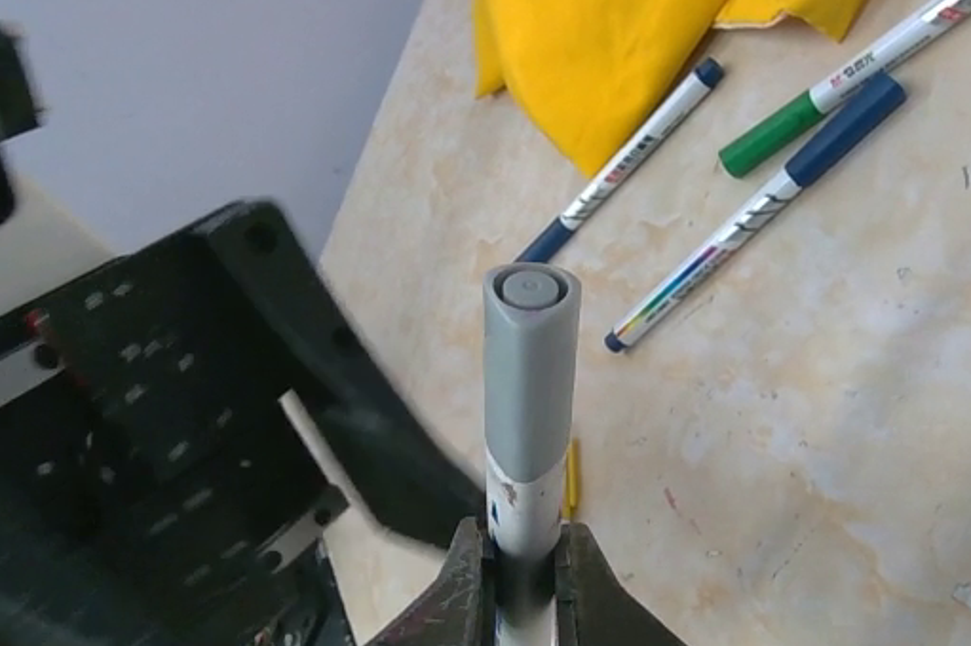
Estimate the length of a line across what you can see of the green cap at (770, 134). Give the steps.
True span: about 3.7 cm
Opposite edges: (725, 168), (812, 104)
Span in pixels = sqrt((812 - 725)^2 + (168 - 104)^2) = 108 px
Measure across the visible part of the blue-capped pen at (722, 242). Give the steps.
True span: about 14.0 cm
Opposite edges: (608, 348), (896, 82)
Span in pixels = sqrt((896 - 608)^2 + (348 - 82)^2) = 392 px
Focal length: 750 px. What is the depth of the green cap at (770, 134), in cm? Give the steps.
Depth = focal length * true span / span in pixels = 750 * 3.7 / 108 = 25.7 cm
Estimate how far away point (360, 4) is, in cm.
67.3
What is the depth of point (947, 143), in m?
0.222
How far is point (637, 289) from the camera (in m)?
0.324
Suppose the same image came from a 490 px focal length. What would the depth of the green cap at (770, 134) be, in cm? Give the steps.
Depth = focal length * true span / span in pixels = 490 * 3.7 / 108 = 16.8 cm
